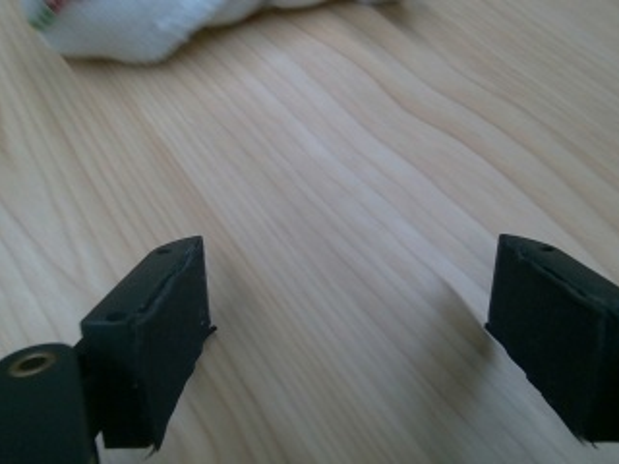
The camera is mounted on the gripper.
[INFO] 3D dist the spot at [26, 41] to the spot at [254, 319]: 12.2cm
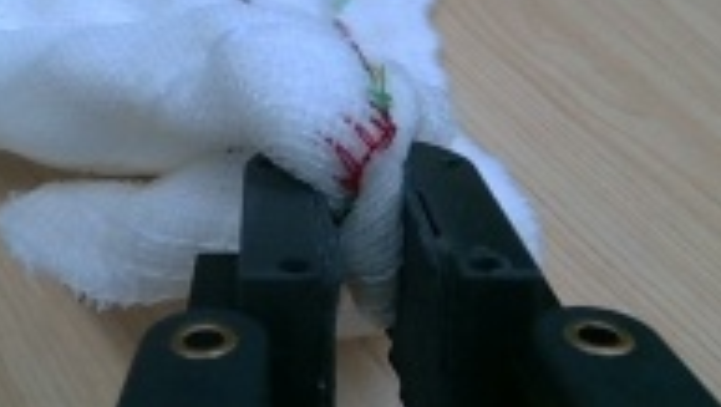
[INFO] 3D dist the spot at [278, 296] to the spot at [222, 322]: 0.7cm
